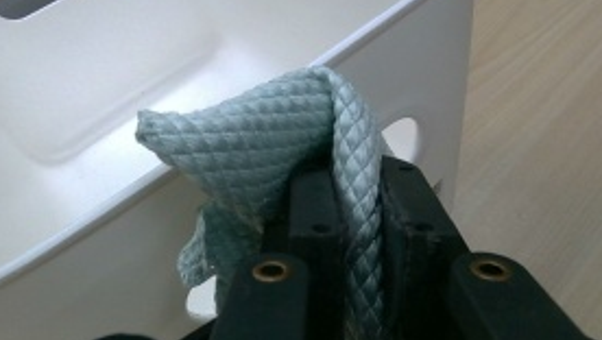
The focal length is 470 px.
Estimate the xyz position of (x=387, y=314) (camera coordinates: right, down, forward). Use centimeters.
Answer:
(1.5, 2.6, 8.4)

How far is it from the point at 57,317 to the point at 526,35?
12.31 inches

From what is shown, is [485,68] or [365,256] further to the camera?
[485,68]

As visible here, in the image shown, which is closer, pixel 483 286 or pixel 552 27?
pixel 483 286

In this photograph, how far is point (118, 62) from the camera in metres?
0.325

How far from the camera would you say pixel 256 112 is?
9.1 cm

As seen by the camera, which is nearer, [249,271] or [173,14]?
[249,271]

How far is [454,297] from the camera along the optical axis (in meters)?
0.067

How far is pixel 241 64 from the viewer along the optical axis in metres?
0.334

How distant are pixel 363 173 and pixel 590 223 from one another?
177mm

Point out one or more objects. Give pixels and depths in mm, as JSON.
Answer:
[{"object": "bin", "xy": [182, 31], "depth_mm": 338}, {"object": "pale green quilted cloth", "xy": [273, 144], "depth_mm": 94}]

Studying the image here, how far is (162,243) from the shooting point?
4.32 inches

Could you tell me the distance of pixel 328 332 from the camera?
7.9 cm

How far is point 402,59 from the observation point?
5.09 inches

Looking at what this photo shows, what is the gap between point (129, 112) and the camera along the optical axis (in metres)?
0.333

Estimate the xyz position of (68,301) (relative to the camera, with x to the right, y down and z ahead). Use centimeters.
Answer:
(-4.9, 2.8, 10.0)

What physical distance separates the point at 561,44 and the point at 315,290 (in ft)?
0.957

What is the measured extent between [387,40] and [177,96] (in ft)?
0.813
